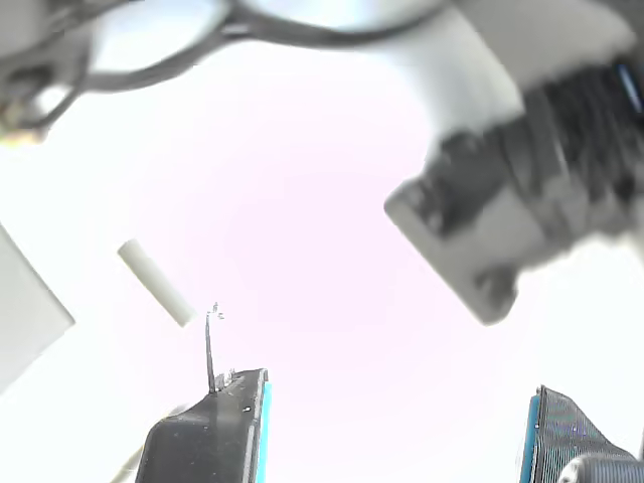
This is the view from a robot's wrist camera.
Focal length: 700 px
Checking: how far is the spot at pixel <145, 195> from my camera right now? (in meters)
roughly 0.386 m
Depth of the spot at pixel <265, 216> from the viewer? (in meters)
roughly 0.475 m
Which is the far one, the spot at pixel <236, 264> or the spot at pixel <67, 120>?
the spot at pixel <236, 264>
